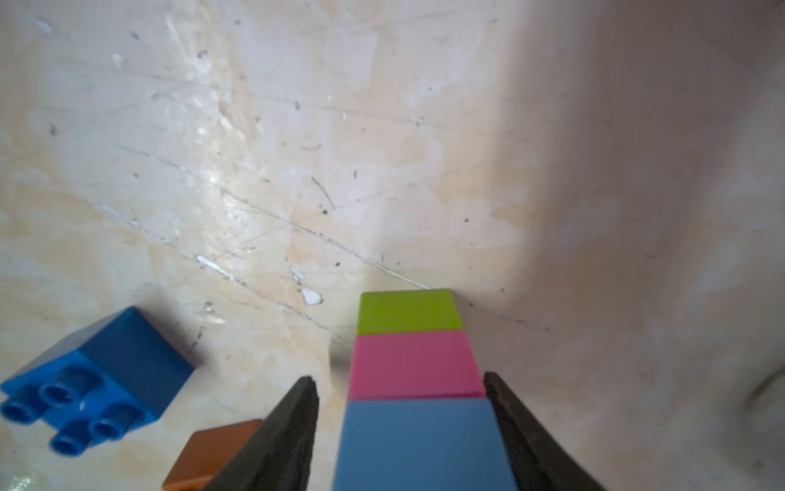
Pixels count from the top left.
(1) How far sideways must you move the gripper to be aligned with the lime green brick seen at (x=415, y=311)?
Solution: right by 0.6 centimeters
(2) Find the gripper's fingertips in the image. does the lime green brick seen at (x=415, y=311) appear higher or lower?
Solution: higher
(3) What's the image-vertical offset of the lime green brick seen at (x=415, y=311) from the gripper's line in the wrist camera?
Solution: up by 3.1 centimeters
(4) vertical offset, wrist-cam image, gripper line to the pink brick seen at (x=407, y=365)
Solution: up by 3.2 centimeters
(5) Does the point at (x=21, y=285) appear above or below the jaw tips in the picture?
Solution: above
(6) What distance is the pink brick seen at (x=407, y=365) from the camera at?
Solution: 6.8 centimeters
